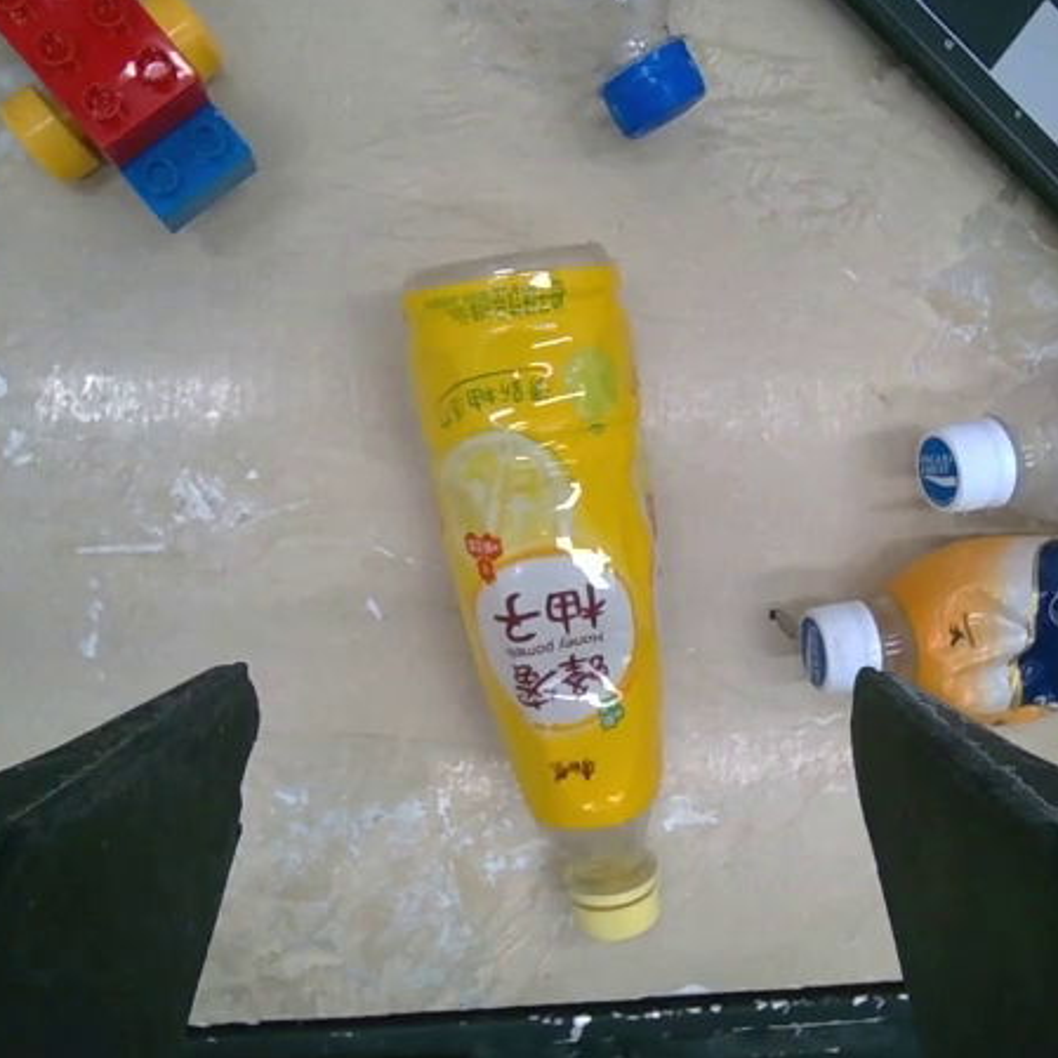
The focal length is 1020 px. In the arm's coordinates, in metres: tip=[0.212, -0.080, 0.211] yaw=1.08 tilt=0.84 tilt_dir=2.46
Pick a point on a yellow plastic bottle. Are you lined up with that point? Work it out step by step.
Yellow plastic bottle: pixel (526, 380)
Spot straight below the gripper: (468, 594)
Gap right in the image: about 0.014 m
Gap up in the image: about 0.061 m
Image right, in the arm's axes = (cos(yaw), sin(yaw)) = (cos(1.08), sin(1.08)) = (0.471, 0.882)
Image up, in the arm's axes = (-sin(yaw), cos(yaw)) = (-0.882, 0.471)
Move = gap right * image right + gap up * image up = 0.014 * (0.471, 0.882) + 0.061 * (-0.882, 0.471) = (-0.047, 0.041) m
Target = tip + move = (0.212, -0.080) + (-0.047, 0.041) = (0.165, -0.039) m
Length of the move = sqrt((-0.047)^2 + 0.041^2) = 0.062 m
Lined up (within 0.02 m)? 0.062 >= 0.02, so no
